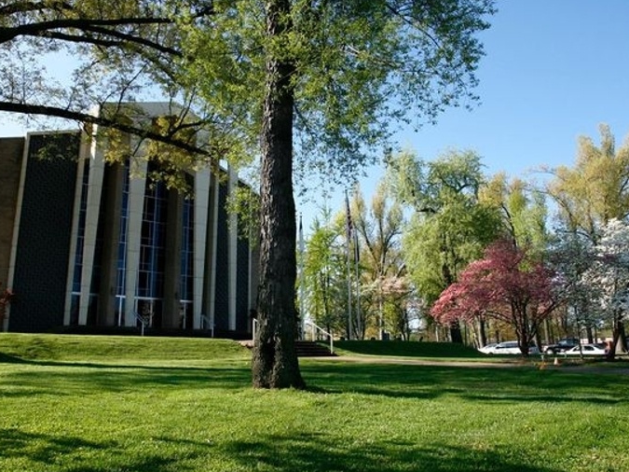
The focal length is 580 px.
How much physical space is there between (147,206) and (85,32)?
2100 cm

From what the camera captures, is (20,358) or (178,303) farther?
(178,303)

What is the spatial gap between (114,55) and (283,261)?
423 inches

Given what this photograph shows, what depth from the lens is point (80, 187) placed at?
1334 inches

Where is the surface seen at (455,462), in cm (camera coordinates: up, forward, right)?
(-205, 533, 128)

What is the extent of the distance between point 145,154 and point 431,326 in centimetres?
4123

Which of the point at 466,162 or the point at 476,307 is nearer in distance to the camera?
the point at 476,307

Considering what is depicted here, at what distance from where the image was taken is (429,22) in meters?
11.1

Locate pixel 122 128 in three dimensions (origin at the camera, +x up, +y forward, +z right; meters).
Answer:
(3.10, 16.45, -5.52)

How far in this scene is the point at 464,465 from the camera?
5249mm

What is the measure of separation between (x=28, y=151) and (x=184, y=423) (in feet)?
102

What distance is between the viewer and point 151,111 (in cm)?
3427

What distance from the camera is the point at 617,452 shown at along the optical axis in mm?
5953

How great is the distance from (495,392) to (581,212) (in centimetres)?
3258

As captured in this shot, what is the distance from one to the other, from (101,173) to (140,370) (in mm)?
23639

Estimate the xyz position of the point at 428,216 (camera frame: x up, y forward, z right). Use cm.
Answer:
(134, 3978, 781)

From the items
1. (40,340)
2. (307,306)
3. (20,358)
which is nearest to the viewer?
(20,358)

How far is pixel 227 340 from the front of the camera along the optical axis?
27766 mm

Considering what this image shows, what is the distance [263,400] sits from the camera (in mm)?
8131

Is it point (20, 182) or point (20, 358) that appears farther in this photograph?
point (20, 182)

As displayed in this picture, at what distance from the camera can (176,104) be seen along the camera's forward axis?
1793 cm

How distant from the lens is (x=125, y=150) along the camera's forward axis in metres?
18.3

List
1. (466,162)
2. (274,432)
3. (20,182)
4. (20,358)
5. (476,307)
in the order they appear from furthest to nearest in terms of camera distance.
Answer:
(466,162) > (20,182) > (476,307) > (20,358) > (274,432)
